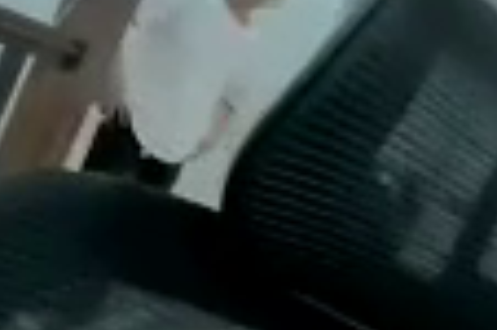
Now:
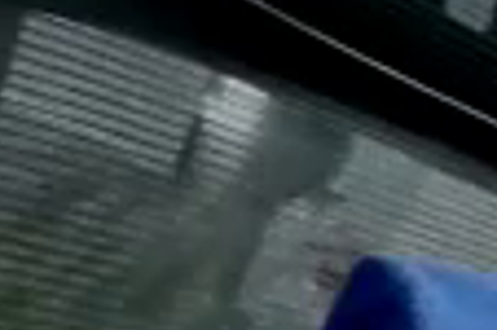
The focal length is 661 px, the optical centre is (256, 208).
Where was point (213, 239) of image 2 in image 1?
out of view
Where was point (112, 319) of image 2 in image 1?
out of view
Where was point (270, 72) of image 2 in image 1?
out of view
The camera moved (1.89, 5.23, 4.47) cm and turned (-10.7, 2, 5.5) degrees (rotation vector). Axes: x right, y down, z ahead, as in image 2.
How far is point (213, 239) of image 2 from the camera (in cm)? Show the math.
In image 1: out of view, so can't triangulate
Depth by eye ≈ 22.8 cm
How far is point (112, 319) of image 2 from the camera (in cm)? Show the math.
In image 1: out of view, so can't triangulate
Depth by eye ≈ 22.0 cm
